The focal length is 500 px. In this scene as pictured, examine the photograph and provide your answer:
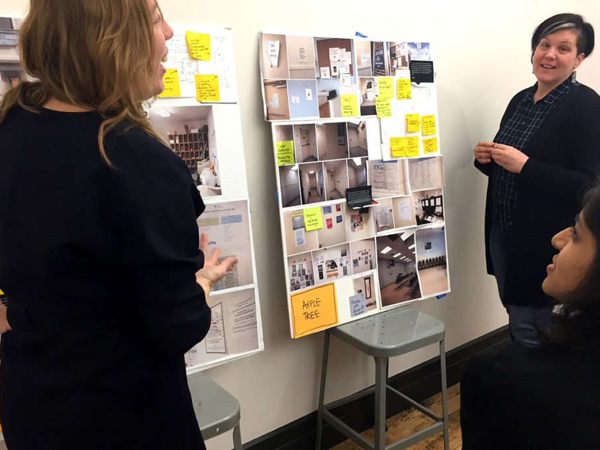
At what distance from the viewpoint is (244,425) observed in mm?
1882

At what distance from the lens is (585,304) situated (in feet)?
2.63

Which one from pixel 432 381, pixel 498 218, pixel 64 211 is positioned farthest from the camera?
pixel 432 381

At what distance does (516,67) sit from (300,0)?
140 centimetres

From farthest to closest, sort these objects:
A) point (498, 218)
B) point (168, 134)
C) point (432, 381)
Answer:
point (432, 381), point (498, 218), point (168, 134)

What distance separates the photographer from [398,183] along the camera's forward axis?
1988mm

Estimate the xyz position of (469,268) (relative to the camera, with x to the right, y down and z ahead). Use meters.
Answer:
(0.86, 0.22, 2.56)

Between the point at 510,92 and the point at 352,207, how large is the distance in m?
1.32

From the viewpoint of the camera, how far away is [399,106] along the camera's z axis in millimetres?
1978

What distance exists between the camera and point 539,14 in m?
2.67

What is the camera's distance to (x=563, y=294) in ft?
2.90

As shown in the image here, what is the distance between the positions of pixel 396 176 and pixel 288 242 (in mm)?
558

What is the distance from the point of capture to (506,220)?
2.02 meters

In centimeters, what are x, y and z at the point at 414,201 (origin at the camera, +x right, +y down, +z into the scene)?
(47, -9, 205)

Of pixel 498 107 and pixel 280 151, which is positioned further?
pixel 498 107

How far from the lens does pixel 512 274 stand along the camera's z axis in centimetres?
194

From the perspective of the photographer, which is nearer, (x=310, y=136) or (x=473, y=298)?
(x=310, y=136)

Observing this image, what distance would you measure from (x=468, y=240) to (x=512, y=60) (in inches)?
37.3

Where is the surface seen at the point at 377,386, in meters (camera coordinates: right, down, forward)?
(0.27, 0.58, 1.78)

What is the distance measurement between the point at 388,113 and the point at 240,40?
645mm

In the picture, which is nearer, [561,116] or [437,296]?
[561,116]

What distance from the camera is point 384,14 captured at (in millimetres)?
1985

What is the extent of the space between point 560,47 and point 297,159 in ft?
3.73
